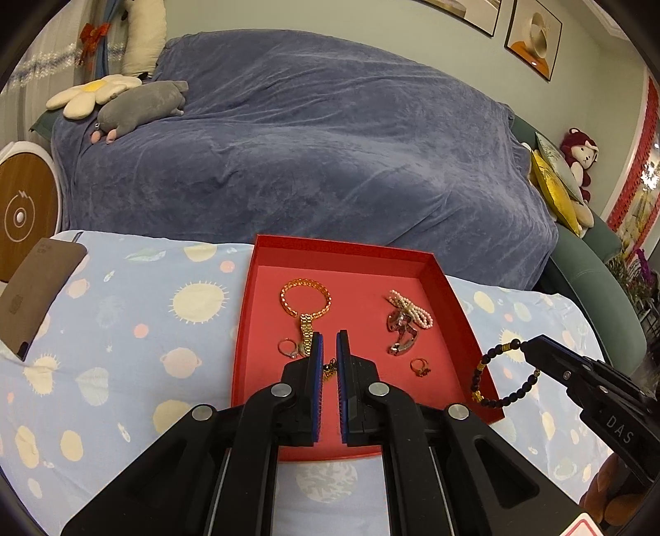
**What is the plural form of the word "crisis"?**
The plural form of "crisis" is "crises".

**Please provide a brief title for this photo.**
Gripper Above Assorted Jewellery

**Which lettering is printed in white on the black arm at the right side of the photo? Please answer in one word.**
DAS

**i need the depth for the spot at pixel 262,406
(in mm) Digits only.**
69

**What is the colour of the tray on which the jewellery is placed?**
The tray is red.

**Find the distance between the red tray at 440,302 and the camera. (in mm) Digits only.**
313

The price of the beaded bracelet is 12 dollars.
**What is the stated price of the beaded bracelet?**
12 dollars

